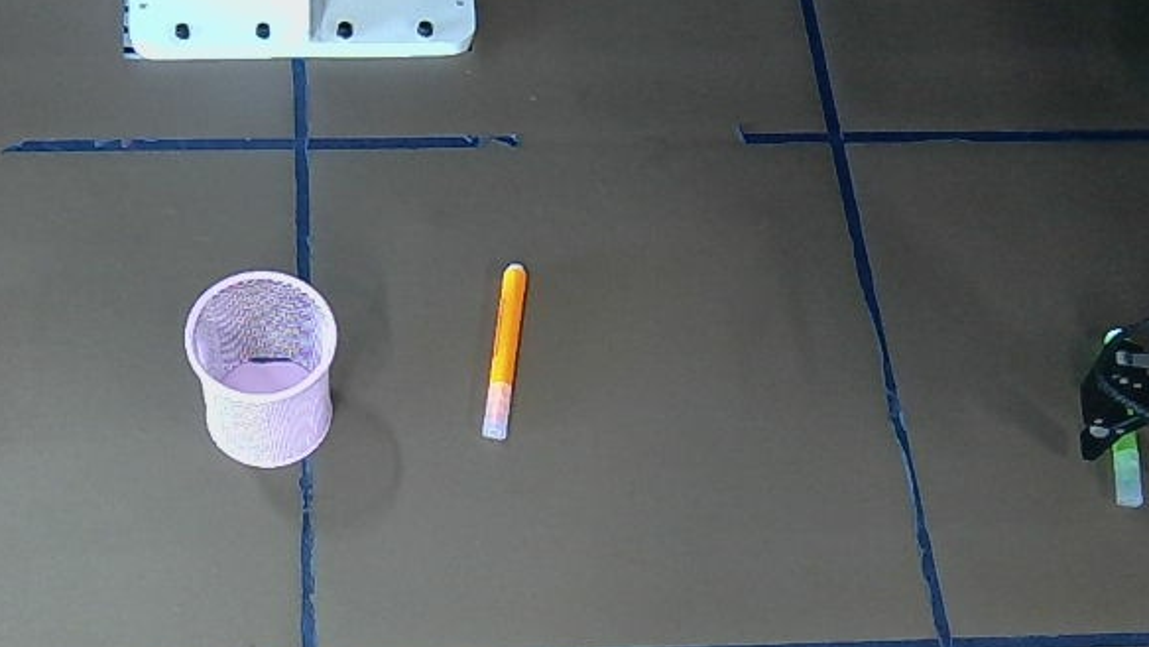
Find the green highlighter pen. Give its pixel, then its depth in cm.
(1128, 459), 91.6 cm
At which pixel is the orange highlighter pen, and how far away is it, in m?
(512, 290), 0.945 m
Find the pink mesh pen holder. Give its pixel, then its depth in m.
(260, 343), 0.911 m
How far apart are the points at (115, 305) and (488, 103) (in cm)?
32.2
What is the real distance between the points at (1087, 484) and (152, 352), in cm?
63.6
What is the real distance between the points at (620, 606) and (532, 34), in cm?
47.2
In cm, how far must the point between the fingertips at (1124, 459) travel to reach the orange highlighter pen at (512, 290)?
42.6
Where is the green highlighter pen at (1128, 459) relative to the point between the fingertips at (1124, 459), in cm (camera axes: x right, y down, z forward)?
0.6, 0.0, 0.6
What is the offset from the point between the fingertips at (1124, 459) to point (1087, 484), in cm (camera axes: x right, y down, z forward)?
-2.3, 1.7, 0.3
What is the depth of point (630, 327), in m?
0.950
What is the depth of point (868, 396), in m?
0.931
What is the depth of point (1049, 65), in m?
1.060
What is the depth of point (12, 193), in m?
0.970
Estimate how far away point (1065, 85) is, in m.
1.057
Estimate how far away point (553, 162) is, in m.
1.006
